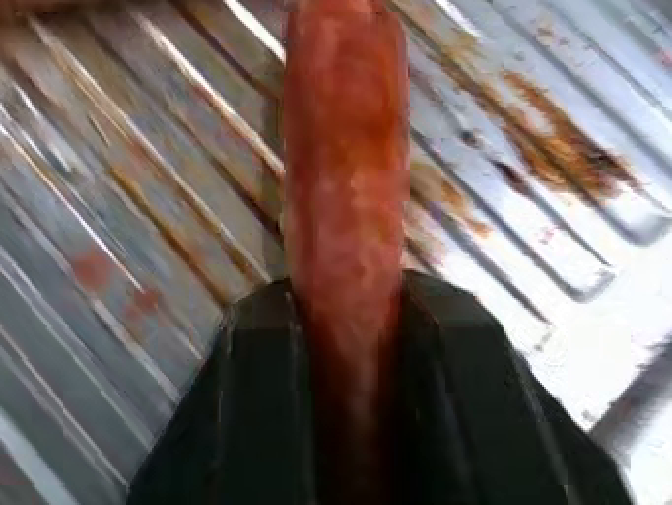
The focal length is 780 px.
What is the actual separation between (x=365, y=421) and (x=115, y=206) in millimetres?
53

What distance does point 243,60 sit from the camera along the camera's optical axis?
0.397ft

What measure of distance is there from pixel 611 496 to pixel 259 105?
7.8cm

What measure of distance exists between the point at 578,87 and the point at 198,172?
6.1 centimetres

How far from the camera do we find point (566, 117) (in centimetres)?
12.2

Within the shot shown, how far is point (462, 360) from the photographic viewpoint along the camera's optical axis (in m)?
0.074

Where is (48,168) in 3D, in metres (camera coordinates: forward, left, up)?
(0.114, 0.043, 0.013)

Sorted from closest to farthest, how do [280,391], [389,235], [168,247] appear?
[280,391], [389,235], [168,247]

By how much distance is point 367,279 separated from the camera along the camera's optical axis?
87 millimetres

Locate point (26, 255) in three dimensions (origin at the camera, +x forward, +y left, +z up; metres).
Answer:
(0.110, 0.045, 0.000)

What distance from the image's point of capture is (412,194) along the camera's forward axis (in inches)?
4.64

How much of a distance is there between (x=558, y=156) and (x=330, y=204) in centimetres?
4.8

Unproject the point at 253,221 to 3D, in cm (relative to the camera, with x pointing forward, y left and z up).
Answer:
(11.4, 1.2, 0.4)

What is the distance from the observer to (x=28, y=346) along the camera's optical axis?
106 millimetres

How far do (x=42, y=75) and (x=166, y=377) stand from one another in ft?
0.168

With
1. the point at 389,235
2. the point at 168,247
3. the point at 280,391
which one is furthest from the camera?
the point at 168,247

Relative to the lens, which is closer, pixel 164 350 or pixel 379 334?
pixel 379 334

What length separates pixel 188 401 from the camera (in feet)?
0.239

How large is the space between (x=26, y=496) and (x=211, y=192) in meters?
0.049

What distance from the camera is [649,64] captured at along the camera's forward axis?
0.125m

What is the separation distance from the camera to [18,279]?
10.9 centimetres

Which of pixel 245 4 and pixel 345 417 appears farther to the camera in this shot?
pixel 245 4

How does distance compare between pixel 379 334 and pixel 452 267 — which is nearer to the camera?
pixel 379 334
